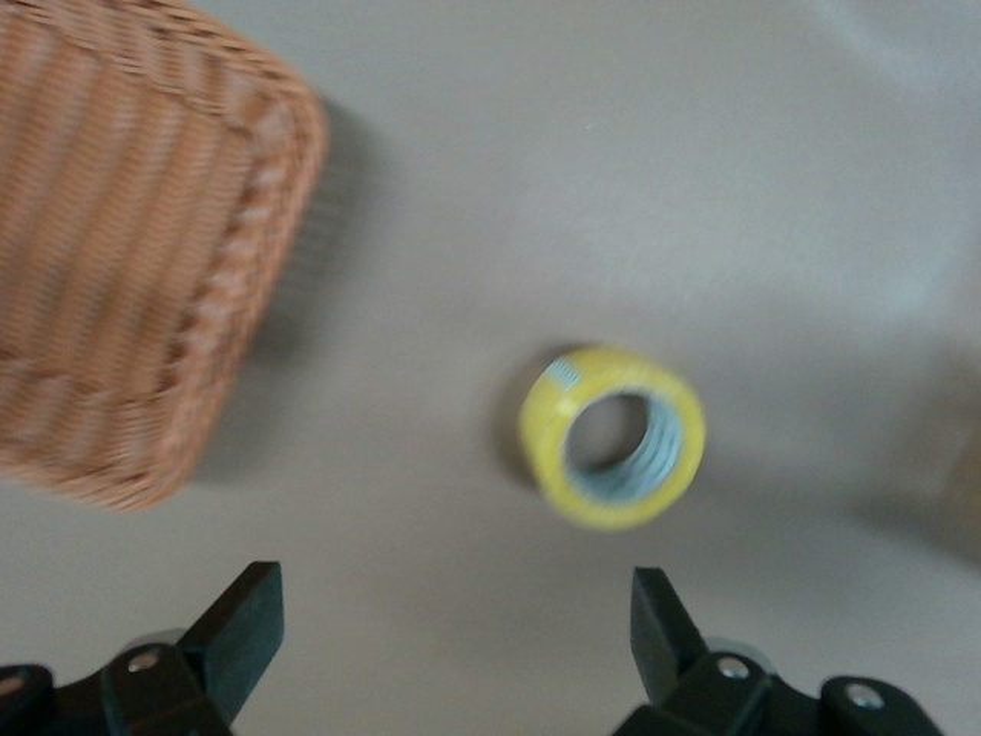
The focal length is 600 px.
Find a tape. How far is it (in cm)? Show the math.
Position in the image: (618, 497)
Edges: (526, 398), (690, 480)
Size in pixels = sqrt((690 - 526)**2 + (480 - 398)**2) = 183 px
Actual size ~ 11.6 cm
Distance = focal length * actual size / size in pixels = 600 * 11.6 / 183 = 38.0 cm
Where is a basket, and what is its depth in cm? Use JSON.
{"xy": [161, 144], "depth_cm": 32.2}
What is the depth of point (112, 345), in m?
0.344
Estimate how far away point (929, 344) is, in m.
0.437
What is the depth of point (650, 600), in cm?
13.1
